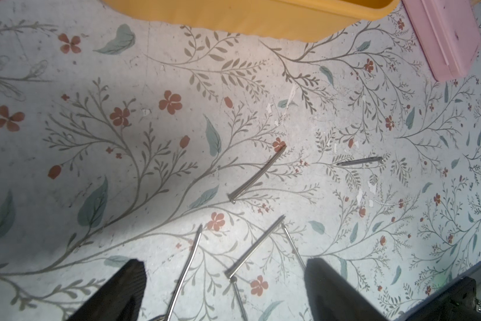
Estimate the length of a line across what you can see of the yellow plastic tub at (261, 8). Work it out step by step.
True size ≈ 18.8 cm
Opposite edges: (118, 11), (390, 11)
Apparent size = 390 - 118 = 272 px
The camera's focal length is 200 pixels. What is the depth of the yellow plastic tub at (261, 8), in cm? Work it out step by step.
Distance from the camera = focal length × true size / apparent size = 200 × 18.8 / 272 = 13.8 cm
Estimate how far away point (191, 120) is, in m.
0.15
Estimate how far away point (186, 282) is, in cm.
15.3
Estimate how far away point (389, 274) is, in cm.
25.6
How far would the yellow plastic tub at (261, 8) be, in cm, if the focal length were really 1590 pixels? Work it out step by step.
Distance from the camera = focal length × true size / apparent size = 1590 × 18.8 / 272 = 109.9 cm
